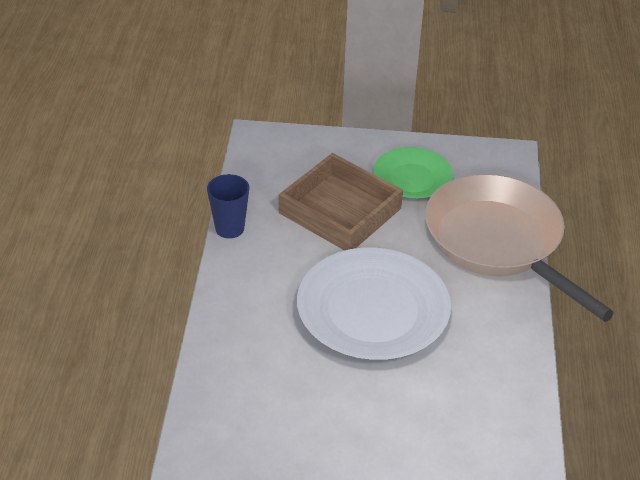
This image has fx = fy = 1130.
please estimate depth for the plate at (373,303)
1.9 m
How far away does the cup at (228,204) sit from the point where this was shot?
1.9 m
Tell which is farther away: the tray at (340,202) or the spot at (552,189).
The spot at (552,189)
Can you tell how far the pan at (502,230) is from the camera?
2.0 m
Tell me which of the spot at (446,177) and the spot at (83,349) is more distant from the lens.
The spot at (83,349)
